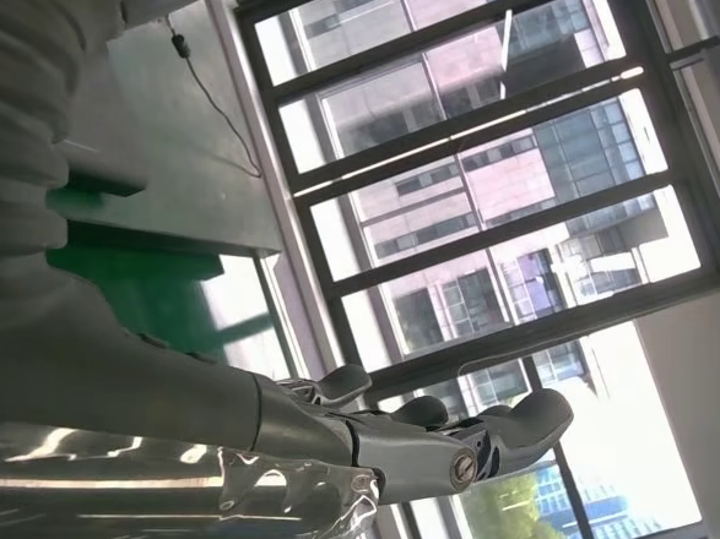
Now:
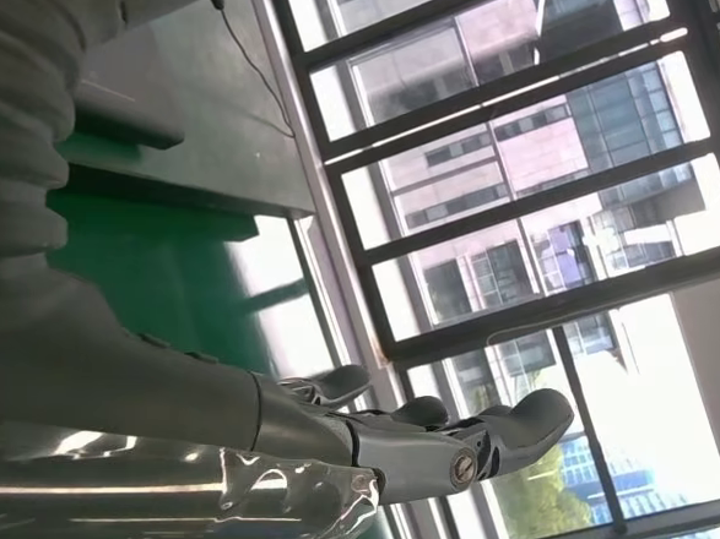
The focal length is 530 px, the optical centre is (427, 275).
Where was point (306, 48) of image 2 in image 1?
[275, 83]
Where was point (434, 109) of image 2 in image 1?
[403, 142]
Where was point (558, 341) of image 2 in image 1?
[528, 369]
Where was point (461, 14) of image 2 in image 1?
[429, 50]
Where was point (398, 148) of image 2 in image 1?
[367, 180]
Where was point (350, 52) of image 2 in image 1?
[319, 86]
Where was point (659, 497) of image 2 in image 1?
[633, 524]
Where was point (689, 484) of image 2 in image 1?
[663, 508]
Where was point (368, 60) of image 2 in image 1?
[337, 94]
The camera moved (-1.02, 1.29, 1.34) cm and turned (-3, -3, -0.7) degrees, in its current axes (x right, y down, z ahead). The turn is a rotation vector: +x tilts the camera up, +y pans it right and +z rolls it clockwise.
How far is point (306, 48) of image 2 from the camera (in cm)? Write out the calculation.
Match in image 1: (275, 83)
Lens distortion: small
Without the rotation = (275, 83) rotated by (3, 3, 0.7) degrees = (304, 52)
Parallax in y = 52 - 48 = 4 px, too small to triangulate
Depth ≈ 289.2 cm
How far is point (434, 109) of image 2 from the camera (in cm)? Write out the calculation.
Match in image 1: (403, 142)
Lens distortion: small
Without the rotation = (403, 142) rotated by (3, 3, 0.7) degrees = (432, 112)
Parallax in y = 112 - 109 = 3 px, too small to triangulate
Depth ≈ 273.1 cm
